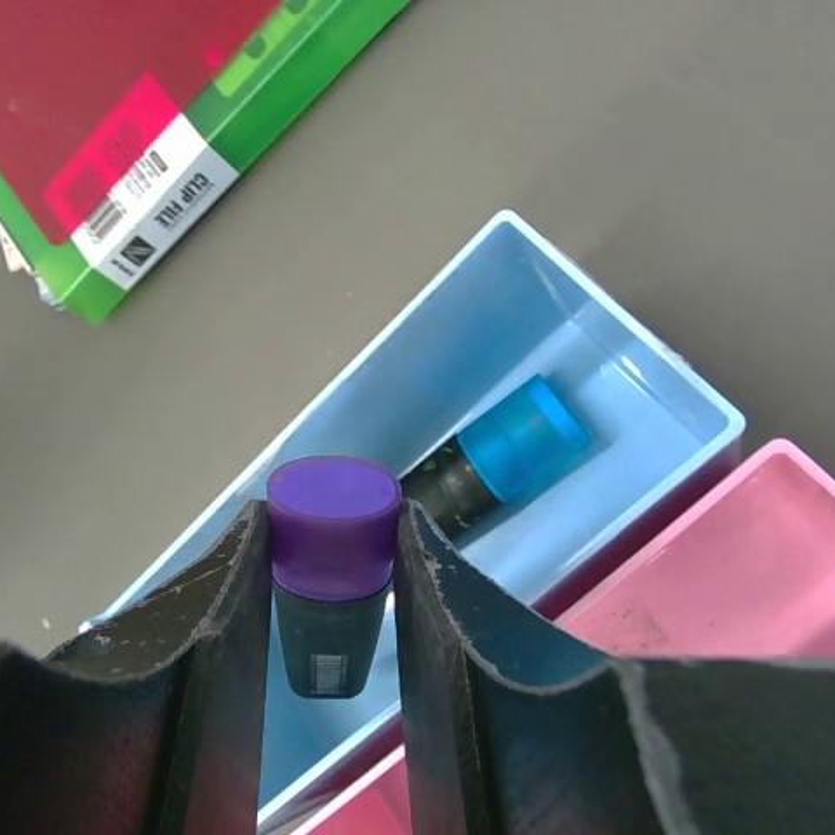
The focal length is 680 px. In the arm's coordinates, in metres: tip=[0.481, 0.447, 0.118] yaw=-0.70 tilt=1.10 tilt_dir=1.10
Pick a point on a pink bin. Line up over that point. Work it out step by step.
Pink bin: pixel (778, 566)
Where the gripper would land: (337, 515)
Gap right in the picture ≈ 0.095 m
Gap up in the picture ≈ -0.012 m
Picture right, in the arm's axes = (cos(yaw), sin(yaw)) = (cos(-0.70), sin(-0.70)) = (0.765, -0.644)
Picture up, in the arm's axes = (-sin(yaw), cos(yaw)) = (0.644, 0.765)
Move = gap right × picture right + gap up × picture up = 0.095 × (0.765, -0.644) + (-0.012) × (0.644, 0.765) = (0.065, -0.070) m
Target = tip + move = (0.481, 0.447) + (0.065, -0.070) = (0.546, 0.377) m
Distance to move = √(0.065² + (-0.070)²) = 0.096 m
Already lined up (within 0.02 m)? 0.096 ≥ 0.02, so no
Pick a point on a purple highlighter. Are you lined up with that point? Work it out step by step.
Purple highlighter: pixel (333, 505)
Where the gripper would land: (337, 515)
Gap right in the picture ≈ 0.007 m
Gap up in the picture ≈ 0.002 m
Picture right, in the arm's axes = (cos(yaw), sin(yaw)) = (cos(-0.70), sin(-0.70)) = (0.765, -0.644)
Picture up, in the arm's axes = (-sin(yaw), cos(yaw)) = (0.644, 0.765)
Move = gap right × picture right + gap up × picture up = 0.007 × (0.765, -0.644) + 0.002 × (0.644, 0.765) = (0.007, -0.003) m
Target = tip + move = (0.481, 0.447) + (0.007, -0.003) = (0.488, 0.444) m
Distance to move = √(0.007² + (-0.003)²) = 0.008 m
Lined up (within 0.02 m)? 0.008 < 0.02, so yes
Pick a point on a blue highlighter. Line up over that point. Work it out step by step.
Blue highlighter: pixel (515, 451)
Where the gripper would land: (337, 515)
Gap right in the picture ≈ 0.026 m
Gap up in the picture ≈ 0.022 m
Picture right, in the arm's axes = (cos(yaw), sin(yaw)) = (cos(-0.70), sin(-0.70)) = (0.765, -0.644)
Picture up, in the arm's axes = (-sin(yaw), cos(yaw)) = (0.644, 0.765)
Move = gap right × picture right + gap up × picture up = 0.026 × (0.765, -0.644) + 0.022 × (0.644, 0.765) = (0.034, 0.000) m
Target = tip + move = (0.481, 0.447) + (0.034, 0.000) = (0.515, 0.447) m
Distance to move = √(0.034² + 0.000²) = 0.034 m
Already lined up (within 0.02 m)? 0.034 ≥ 0.02, so no
